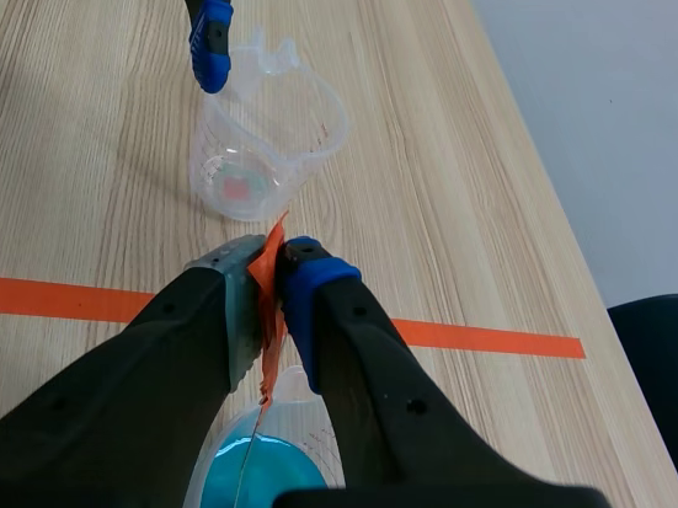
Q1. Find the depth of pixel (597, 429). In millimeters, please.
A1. It's about 407mm away.

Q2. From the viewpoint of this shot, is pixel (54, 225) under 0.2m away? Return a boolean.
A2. False

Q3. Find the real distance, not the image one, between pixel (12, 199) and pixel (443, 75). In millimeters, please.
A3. Somewhere around 488mm.

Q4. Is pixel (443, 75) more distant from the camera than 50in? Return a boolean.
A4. False

